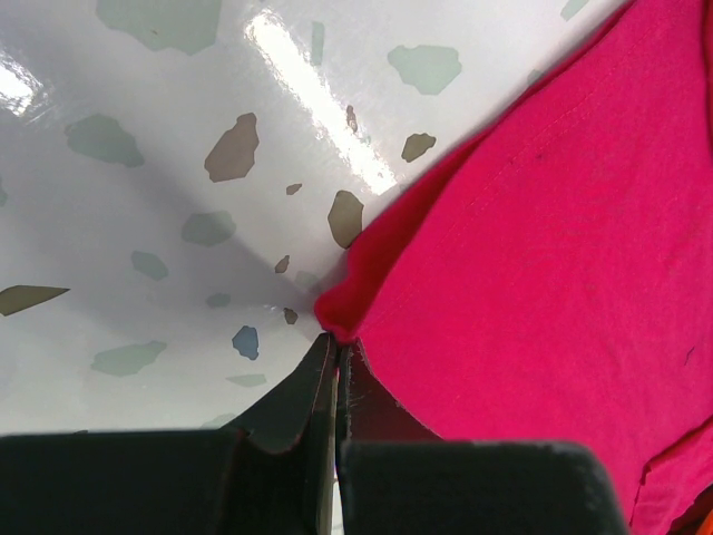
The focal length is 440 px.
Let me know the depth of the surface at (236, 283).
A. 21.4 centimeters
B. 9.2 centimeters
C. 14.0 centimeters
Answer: C. 14.0 centimeters
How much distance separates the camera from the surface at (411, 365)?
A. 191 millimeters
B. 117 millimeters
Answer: A. 191 millimeters
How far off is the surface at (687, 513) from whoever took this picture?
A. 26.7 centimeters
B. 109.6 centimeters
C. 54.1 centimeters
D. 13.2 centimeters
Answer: C. 54.1 centimeters
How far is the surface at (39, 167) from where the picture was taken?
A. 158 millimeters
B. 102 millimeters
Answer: B. 102 millimeters
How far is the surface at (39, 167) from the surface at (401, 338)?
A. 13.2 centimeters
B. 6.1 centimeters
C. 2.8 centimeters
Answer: A. 13.2 centimeters
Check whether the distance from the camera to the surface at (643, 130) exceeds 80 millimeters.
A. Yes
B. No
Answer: A. Yes
